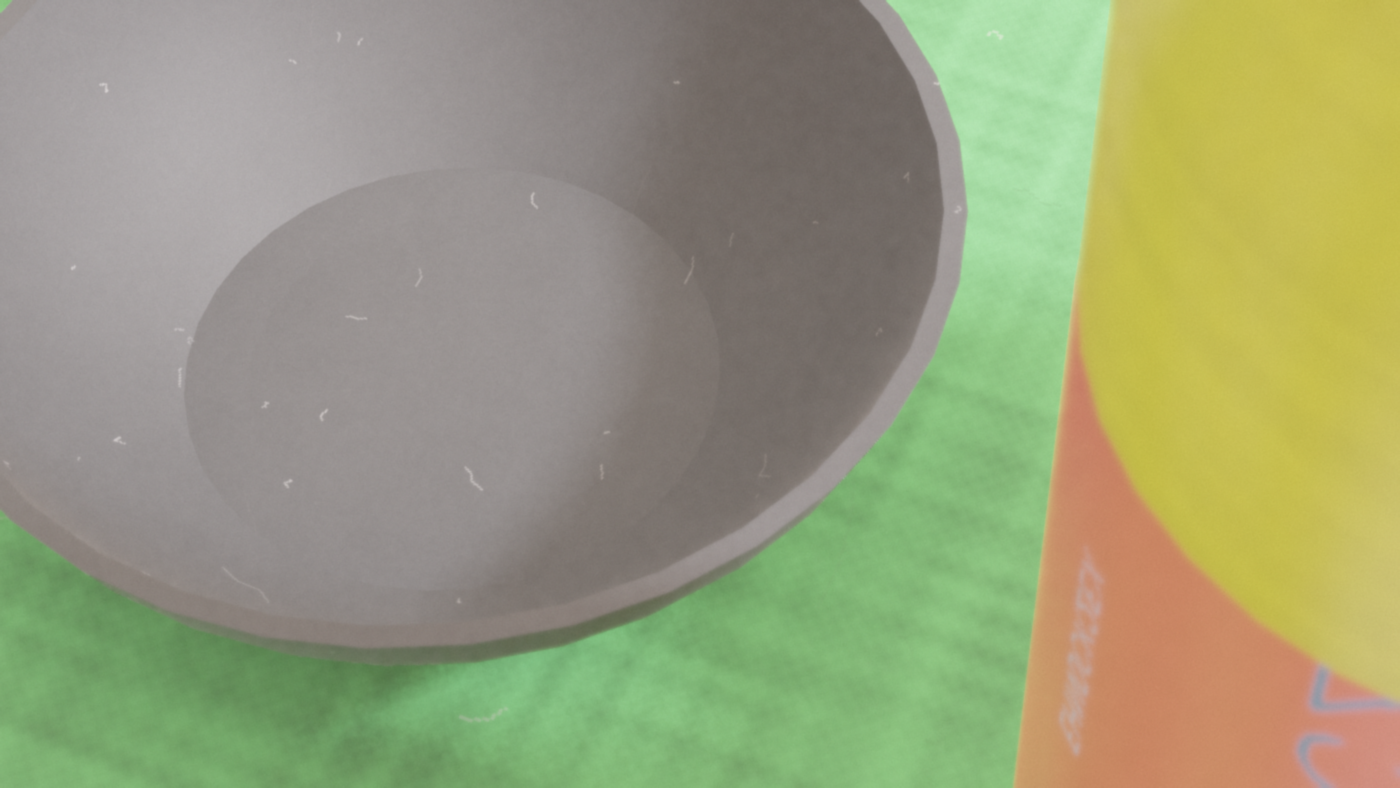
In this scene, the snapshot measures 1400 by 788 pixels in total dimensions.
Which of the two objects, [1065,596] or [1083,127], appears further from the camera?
[1083,127]

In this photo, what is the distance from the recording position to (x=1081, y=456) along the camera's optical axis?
0.234 metres

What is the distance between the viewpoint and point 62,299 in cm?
40.8

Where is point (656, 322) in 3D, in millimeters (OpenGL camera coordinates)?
(-6, 10, -419)

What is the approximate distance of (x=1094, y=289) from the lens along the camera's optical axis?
0.728 ft

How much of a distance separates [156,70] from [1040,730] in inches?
7.93

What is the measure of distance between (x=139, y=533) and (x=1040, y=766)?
0.501ft

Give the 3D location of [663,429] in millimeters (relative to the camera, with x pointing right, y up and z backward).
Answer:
(-5, -5, -408)

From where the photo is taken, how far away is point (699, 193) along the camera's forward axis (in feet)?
1.401

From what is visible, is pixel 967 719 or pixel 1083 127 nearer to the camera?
pixel 967 719

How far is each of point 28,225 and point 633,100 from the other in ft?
0.278

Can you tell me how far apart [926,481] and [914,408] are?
0.48 inches

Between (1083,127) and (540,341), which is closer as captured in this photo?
(540,341)

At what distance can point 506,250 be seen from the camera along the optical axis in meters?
0.428

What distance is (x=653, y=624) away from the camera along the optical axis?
395 millimetres

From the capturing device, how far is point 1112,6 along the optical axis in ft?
0.686

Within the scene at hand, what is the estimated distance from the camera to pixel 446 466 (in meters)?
0.405
